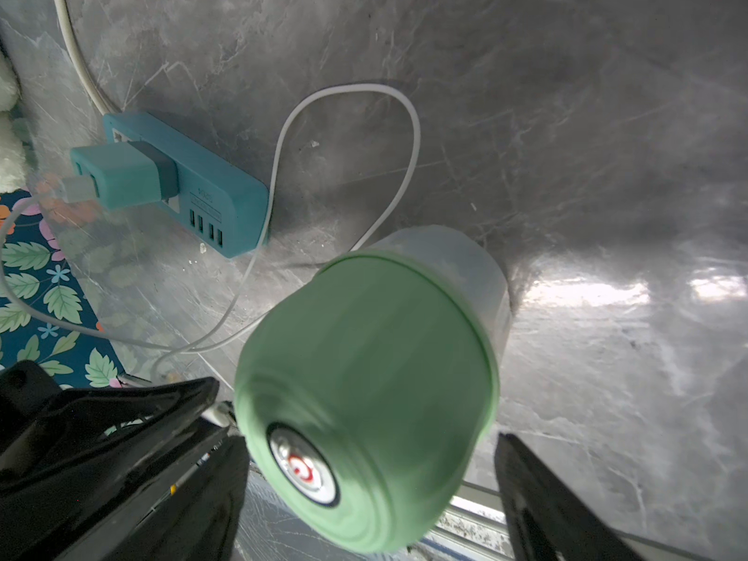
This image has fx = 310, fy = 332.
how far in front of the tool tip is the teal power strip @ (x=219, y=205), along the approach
about 5.8 in
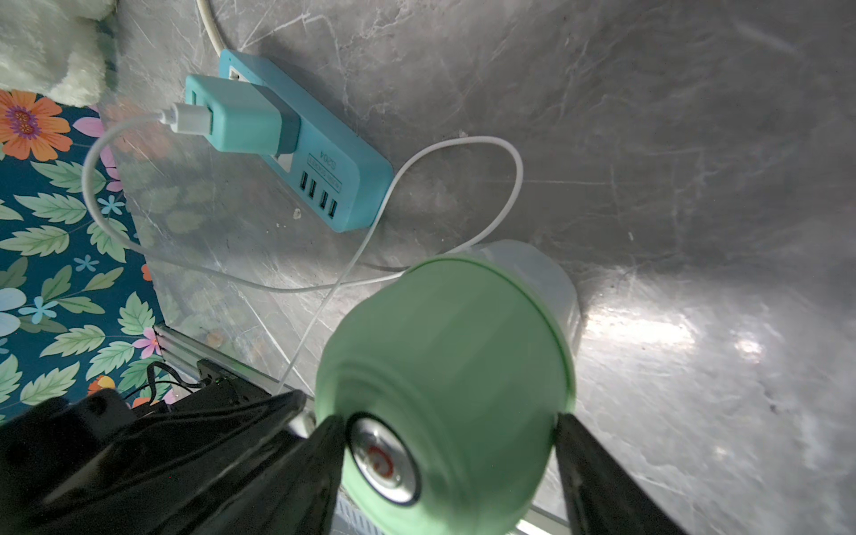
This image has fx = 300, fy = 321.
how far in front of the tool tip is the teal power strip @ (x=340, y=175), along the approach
about 5.0 in
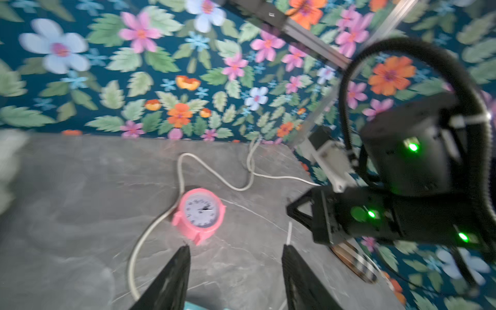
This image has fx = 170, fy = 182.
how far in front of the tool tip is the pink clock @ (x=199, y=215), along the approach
about 8.8 in
